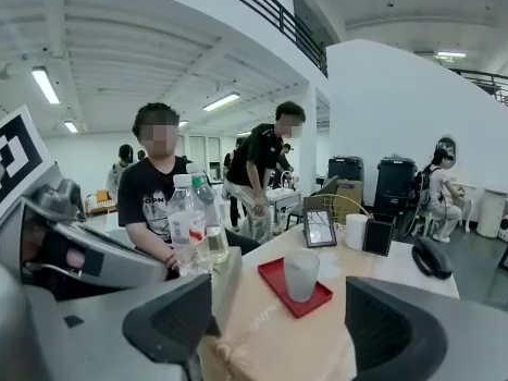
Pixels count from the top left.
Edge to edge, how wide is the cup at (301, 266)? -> I'd put it at 6.5 cm.
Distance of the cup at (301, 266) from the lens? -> 32.9 cm.
